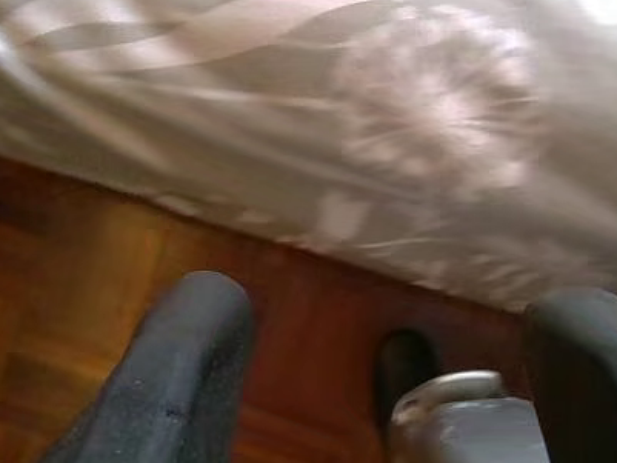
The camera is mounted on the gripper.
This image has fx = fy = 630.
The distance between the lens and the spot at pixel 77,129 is 301 millimetres.
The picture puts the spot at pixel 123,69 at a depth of 277 millimetres.
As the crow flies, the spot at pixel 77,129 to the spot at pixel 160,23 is 70 millimetres.
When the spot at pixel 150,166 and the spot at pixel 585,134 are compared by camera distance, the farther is the spot at pixel 150,166.
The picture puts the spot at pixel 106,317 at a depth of 690 millimetres.
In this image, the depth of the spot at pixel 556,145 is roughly 249 millimetres.
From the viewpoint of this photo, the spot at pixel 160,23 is 266 millimetres away.
